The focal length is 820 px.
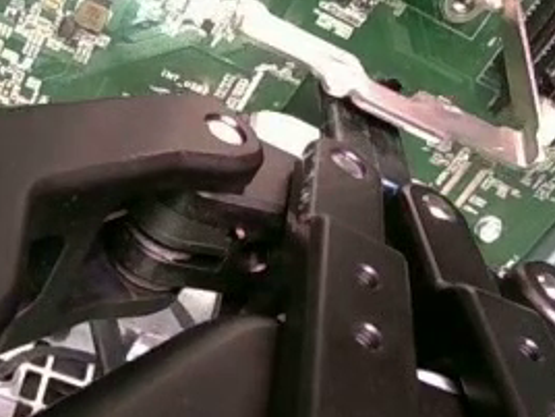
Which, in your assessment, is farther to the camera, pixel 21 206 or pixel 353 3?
pixel 353 3

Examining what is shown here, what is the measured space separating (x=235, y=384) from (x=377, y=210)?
0.154ft

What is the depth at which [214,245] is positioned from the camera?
11.6cm

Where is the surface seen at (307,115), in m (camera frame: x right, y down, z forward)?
(0.006, -0.018, 0.158)

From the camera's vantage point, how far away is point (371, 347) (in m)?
0.084

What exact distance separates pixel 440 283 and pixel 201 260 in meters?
0.033

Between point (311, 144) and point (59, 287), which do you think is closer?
point (59, 287)

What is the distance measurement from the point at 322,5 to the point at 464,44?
0.123 feet

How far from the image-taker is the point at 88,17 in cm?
19.4

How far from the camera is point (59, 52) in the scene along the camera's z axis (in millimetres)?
201

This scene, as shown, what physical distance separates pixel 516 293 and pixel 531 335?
23 millimetres

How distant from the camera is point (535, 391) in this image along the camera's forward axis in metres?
0.090

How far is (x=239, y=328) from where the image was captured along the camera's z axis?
0.286ft

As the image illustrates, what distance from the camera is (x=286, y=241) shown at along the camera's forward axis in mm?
111

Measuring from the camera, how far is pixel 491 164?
22.3 cm

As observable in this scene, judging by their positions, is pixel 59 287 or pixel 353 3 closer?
pixel 59 287

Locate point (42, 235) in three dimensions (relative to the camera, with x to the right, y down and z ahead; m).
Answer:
(-0.026, 0.003, 0.090)

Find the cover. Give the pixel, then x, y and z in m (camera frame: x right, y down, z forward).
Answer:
(431, 113), at (0.030, -0.019, 0.160)
